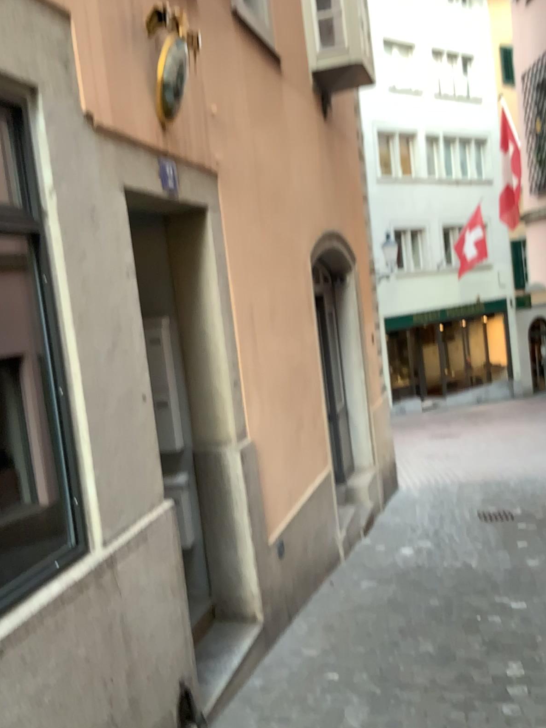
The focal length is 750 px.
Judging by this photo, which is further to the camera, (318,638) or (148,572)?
(318,638)

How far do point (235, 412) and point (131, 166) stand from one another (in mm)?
1615

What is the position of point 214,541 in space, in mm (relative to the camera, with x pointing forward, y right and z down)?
(4445, -345, 1048)

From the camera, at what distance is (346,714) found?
3.48 meters

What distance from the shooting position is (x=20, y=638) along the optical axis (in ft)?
7.35

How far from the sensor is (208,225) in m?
4.22

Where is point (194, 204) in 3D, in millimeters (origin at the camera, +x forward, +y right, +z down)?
(4008, -425, -857)

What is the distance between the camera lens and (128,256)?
320 cm

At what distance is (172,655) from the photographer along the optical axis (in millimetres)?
3225

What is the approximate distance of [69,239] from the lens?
107 inches

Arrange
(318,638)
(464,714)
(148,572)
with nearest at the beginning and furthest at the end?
(148,572) < (464,714) < (318,638)

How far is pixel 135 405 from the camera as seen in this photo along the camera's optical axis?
318 centimetres

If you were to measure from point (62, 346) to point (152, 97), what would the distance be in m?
1.51

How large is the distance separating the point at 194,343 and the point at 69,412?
1.70m

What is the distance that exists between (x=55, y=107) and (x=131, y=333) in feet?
3.10

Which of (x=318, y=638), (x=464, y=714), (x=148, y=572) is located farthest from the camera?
(x=318, y=638)

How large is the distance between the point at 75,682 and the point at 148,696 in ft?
1.88

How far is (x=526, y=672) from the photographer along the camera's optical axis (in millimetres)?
3757

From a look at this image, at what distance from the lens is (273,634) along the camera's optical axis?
4592mm

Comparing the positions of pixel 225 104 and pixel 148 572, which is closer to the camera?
pixel 148 572

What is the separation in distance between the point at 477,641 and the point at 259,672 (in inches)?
48.5

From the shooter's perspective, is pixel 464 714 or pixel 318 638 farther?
pixel 318 638

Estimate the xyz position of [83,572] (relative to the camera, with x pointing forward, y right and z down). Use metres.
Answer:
(2.61, -0.66, 0.72)
